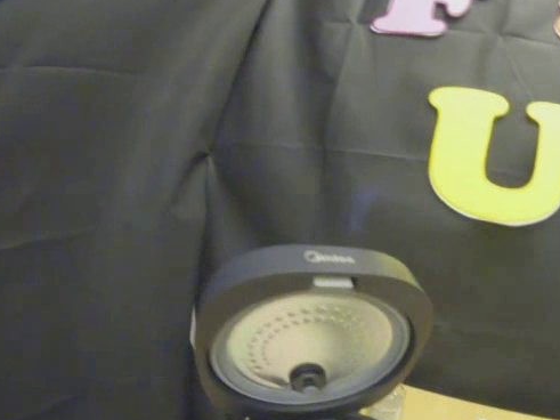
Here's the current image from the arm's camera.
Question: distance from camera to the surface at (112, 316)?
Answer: 78.6 centimetres

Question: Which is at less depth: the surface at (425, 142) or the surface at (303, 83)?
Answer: the surface at (425, 142)

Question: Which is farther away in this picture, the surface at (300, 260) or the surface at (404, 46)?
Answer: the surface at (404, 46)

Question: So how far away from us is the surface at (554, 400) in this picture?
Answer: 57.3 centimetres

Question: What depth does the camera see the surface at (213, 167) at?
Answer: 101.7 centimetres

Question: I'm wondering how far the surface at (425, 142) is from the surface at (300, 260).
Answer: 61.3 centimetres

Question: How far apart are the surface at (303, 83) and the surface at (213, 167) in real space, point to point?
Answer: 34.4 centimetres

